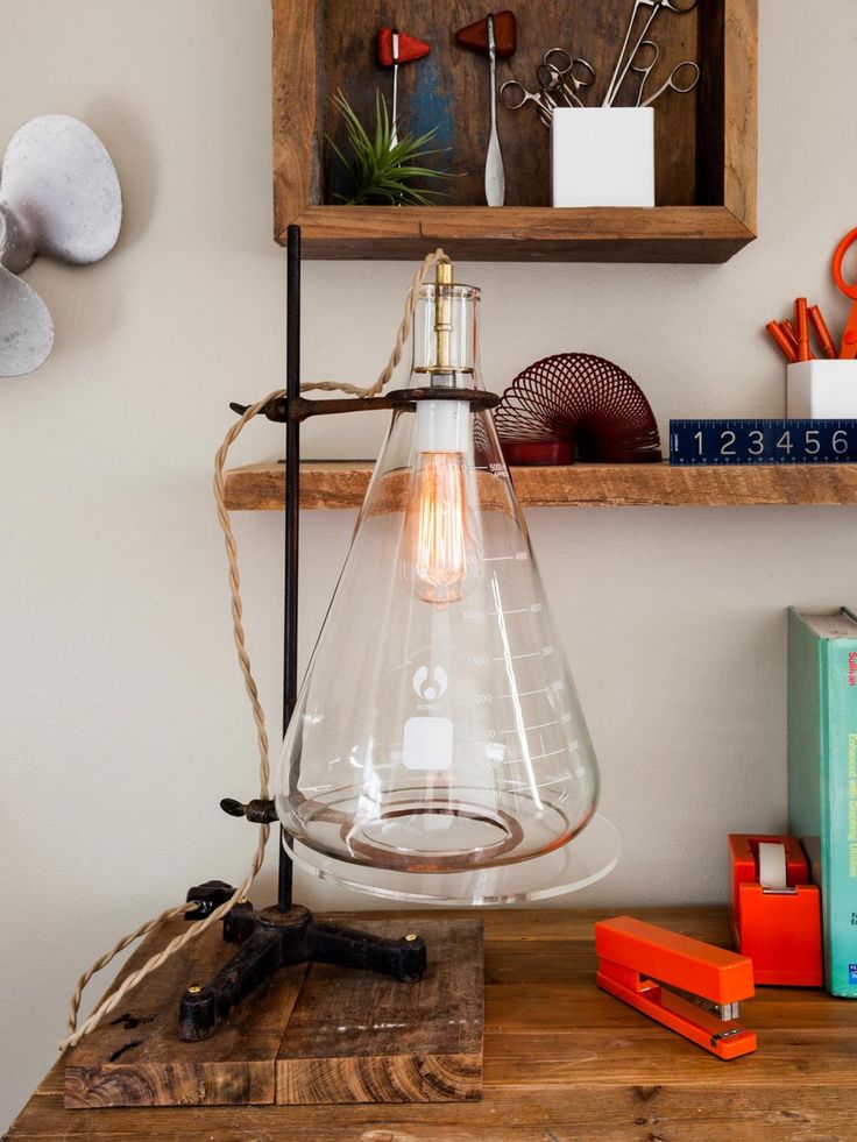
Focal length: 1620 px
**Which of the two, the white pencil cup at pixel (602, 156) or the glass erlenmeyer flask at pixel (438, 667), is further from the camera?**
The white pencil cup.

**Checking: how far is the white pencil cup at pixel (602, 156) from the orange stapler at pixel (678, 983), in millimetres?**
580 mm.

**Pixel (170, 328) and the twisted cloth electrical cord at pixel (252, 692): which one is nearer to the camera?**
The twisted cloth electrical cord at pixel (252, 692).

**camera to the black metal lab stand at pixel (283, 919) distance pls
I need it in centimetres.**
112.3 cm.

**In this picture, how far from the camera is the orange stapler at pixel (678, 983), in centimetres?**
108.4 cm.

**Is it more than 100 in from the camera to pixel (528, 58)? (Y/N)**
N.

